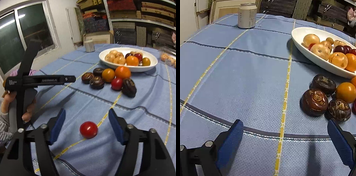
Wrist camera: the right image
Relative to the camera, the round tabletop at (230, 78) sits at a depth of 19.2 centimeters.
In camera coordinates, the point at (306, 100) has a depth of 15.1 centimeters.
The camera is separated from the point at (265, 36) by 32.3 centimeters.
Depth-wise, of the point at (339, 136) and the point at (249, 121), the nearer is the point at (339, 136).
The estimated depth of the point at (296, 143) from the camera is 12.7 centimeters.
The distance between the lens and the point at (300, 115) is 15.4 centimeters.
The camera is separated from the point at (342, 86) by 15.8 centimeters.
